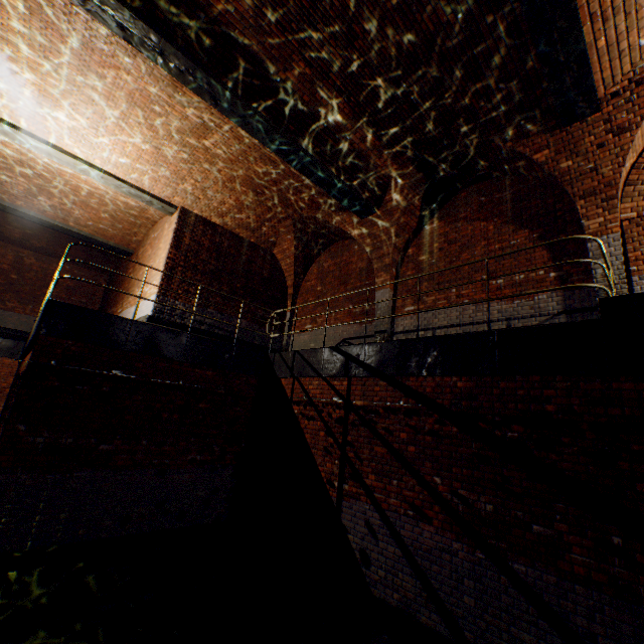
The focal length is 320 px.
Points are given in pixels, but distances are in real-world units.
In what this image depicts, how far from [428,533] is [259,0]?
8819mm

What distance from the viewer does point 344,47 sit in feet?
18.9

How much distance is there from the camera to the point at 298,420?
7672 mm

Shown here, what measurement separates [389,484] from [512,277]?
5188 millimetres

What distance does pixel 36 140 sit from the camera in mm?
8125

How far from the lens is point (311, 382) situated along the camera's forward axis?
7703mm

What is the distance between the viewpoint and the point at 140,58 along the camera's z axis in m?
6.09

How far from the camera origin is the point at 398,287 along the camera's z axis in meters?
9.45

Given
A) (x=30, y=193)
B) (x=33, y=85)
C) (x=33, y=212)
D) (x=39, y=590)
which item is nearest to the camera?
(x=39, y=590)

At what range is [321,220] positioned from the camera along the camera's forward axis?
10727mm

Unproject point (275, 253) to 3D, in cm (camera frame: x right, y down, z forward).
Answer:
(-185, -273, 1276)

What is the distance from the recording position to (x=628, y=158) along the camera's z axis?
5.96 m

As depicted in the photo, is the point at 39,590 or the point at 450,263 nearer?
the point at 39,590

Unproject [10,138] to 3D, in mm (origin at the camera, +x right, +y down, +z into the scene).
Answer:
(-7881, -4647, 8148)

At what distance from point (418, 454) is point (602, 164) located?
6.45 m

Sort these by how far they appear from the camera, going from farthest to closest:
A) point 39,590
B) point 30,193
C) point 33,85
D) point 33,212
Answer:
point 33,212
point 30,193
point 33,85
point 39,590

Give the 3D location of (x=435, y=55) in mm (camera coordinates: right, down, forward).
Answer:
(1991, -4682, 5664)

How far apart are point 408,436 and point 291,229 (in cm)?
829

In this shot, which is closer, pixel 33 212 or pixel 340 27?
pixel 340 27

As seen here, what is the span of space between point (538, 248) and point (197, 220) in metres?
9.79

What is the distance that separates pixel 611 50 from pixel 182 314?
36.0 ft

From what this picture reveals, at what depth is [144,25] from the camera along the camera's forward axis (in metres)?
5.33

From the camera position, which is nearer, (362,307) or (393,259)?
(393,259)
